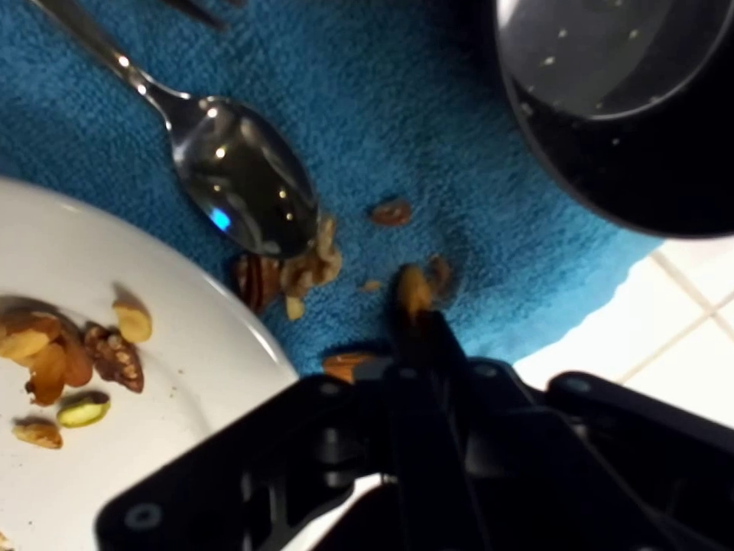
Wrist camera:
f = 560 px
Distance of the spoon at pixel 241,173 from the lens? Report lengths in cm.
14.7 cm
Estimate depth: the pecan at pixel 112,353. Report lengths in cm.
16.2 cm
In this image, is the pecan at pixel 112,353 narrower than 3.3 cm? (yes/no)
yes
